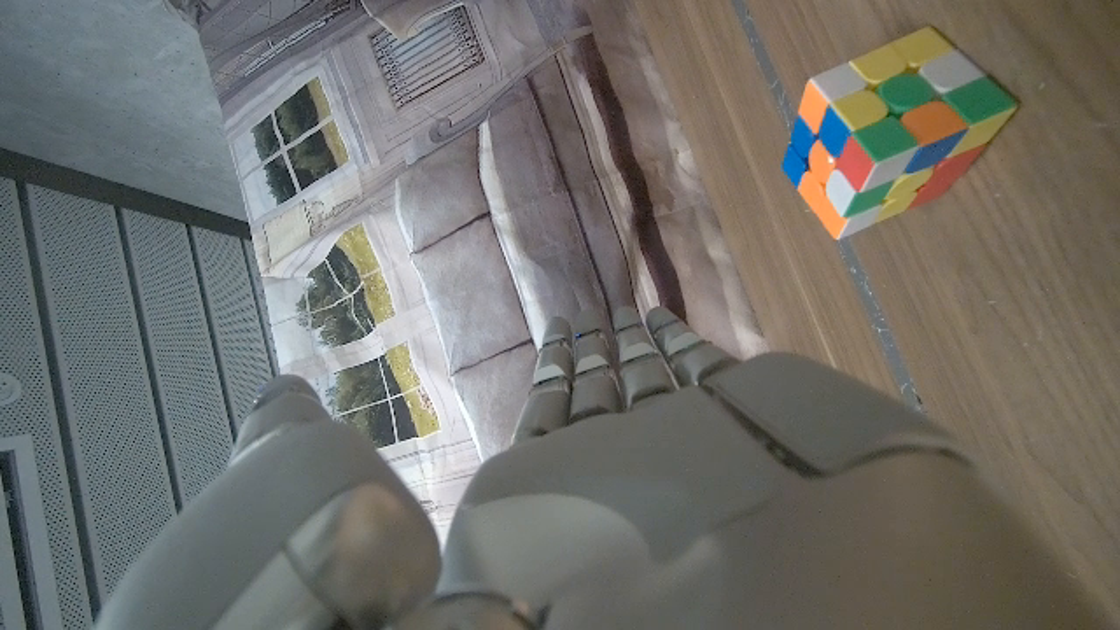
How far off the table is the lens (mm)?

173 mm

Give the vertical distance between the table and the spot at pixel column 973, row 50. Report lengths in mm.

0 mm

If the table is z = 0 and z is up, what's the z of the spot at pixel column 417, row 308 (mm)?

465 mm

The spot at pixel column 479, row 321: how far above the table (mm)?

372 mm

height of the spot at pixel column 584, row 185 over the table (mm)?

163 mm

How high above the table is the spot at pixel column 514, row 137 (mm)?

236 mm

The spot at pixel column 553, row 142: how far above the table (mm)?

184 mm

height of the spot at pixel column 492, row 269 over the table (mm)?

327 mm

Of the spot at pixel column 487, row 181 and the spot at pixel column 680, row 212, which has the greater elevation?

The spot at pixel column 487, row 181

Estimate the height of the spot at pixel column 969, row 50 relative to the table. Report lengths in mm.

0 mm

